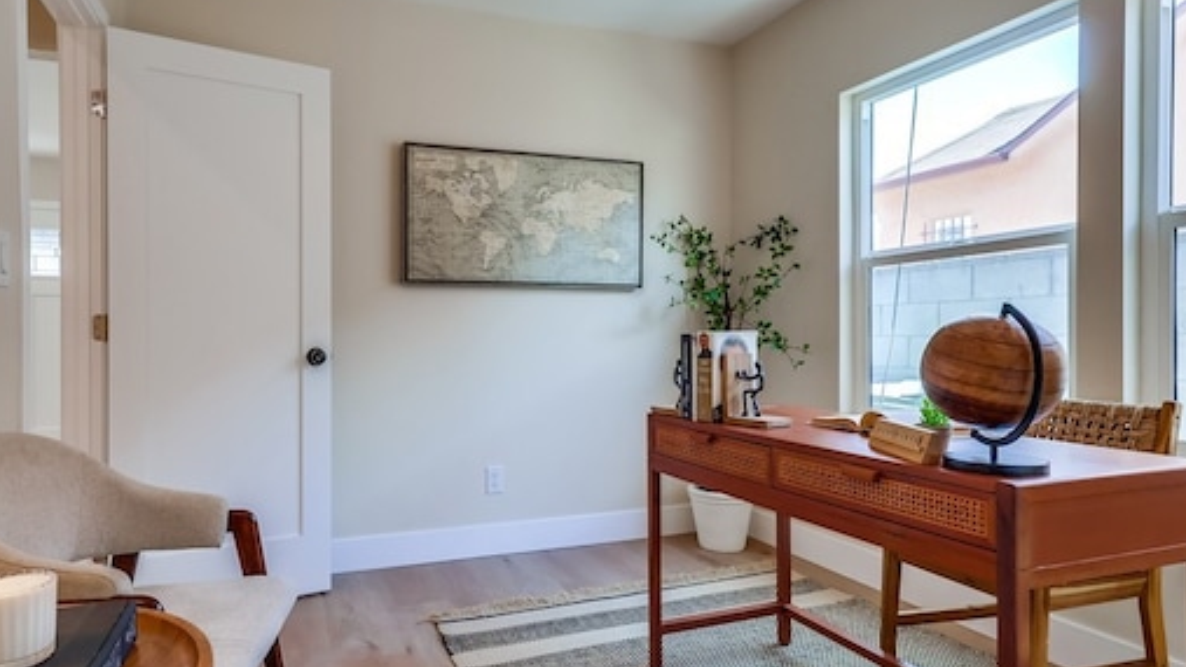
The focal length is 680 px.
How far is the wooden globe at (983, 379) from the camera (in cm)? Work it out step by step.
Edges: (919, 372), (1066, 372)
Real size ~ 23.7 cm
Size in pixels = 1066 - 919 = 147 px
Distance from the camera = focal length * real size / size in pixels = 680 * 23.7 / 147 = 109.6 cm
